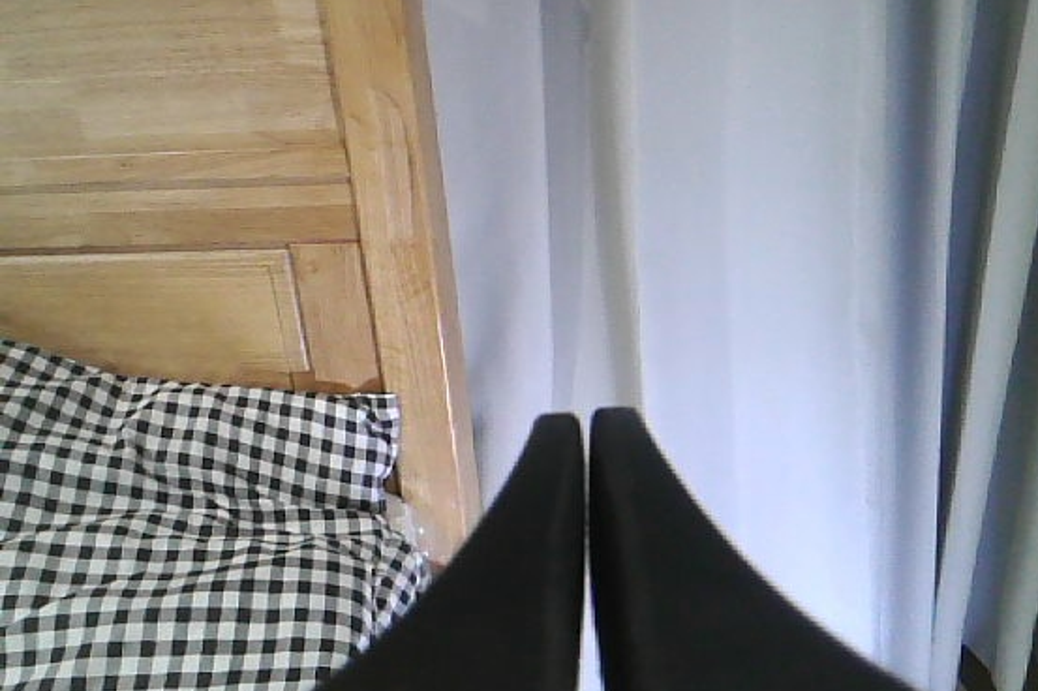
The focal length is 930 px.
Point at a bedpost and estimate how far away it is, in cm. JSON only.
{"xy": [404, 209], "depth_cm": 75.8}
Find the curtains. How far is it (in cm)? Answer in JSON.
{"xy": [789, 209], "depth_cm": 85.1}
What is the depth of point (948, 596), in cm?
108.3
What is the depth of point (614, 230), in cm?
82.9
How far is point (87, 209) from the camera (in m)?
0.791
